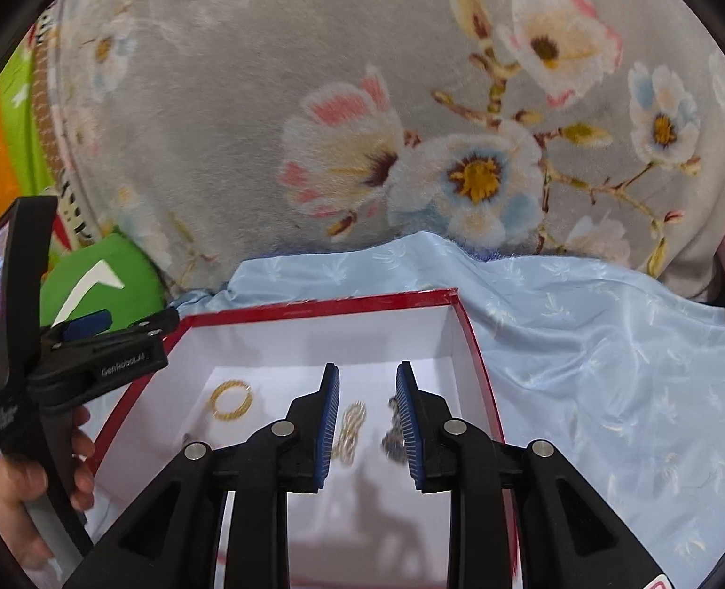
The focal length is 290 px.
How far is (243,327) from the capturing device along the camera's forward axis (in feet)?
1.045

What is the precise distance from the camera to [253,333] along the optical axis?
1.054 feet

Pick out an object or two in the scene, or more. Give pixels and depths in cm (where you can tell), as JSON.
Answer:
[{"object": "gold chain", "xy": [350, 432]}, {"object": "blue cloth", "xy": [601, 362], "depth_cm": 22.6}, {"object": "gold bangle", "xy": [231, 400]}]

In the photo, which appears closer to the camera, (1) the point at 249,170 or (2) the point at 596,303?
(2) the point at 596,303

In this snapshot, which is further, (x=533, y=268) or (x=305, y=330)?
(x=533, y=268)

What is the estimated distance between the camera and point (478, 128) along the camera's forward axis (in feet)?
0.911

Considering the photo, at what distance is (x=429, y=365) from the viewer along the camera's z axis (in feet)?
1.015

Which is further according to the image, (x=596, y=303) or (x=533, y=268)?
(x=533, y=268)

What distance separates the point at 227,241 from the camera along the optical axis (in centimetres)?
45.1

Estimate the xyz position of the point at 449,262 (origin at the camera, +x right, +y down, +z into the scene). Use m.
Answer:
(0.106, -0.039, 0.344)

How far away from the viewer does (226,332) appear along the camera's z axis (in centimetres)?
32.5

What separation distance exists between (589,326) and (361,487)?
11.15 inches

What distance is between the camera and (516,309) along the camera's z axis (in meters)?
0.297

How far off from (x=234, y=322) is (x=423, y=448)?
0.297 metres

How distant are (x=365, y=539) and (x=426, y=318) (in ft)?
0.700

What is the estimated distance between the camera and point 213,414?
0.291 metres

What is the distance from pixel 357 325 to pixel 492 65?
327mm

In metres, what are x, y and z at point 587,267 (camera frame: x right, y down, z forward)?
(0.332, -0.042, 0.335)
